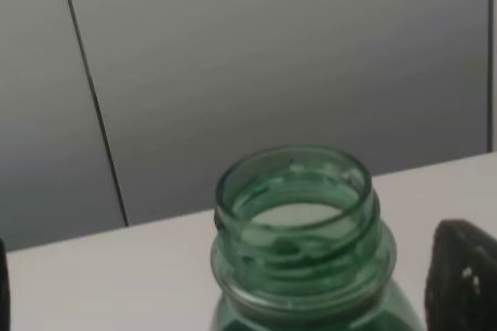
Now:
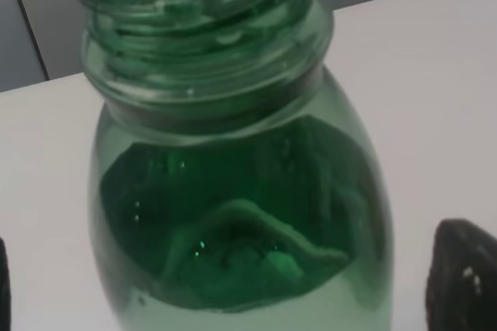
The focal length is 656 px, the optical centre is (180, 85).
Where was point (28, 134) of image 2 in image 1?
[114, 280]
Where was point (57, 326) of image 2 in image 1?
out of view
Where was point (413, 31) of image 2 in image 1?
[475, 200]
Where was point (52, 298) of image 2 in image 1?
out of view
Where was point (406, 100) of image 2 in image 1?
hidden
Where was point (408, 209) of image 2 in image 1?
out of view
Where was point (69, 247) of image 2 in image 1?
out of view
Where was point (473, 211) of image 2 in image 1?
out of view
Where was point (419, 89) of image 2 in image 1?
hidden
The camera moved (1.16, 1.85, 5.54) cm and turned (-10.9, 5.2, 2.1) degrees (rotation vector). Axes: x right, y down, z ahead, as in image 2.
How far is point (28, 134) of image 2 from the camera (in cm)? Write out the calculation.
Same point in image 1: (114, 280)
Lens distortion: small
Without the rotation = (114, 280) rotated by (10.9, -5.2, -2.1) degrees = (61, 155)
Shift in x = 61 - 28 = 33 px
Pixels from centre = 61 - 180 = -119 px
Depth = (focal length × move right - pixels from centre × move ahead) / shift = (656 × 1.16 - (-119) × 5.54) / 33 = (760.96 - (-659.26)) / 33 = 1420.22 / 33 = 43.0 cm
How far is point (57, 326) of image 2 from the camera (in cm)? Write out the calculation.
Same point in image 1: out of view, so can't triangulate
Depth ≈ 30.4 cm
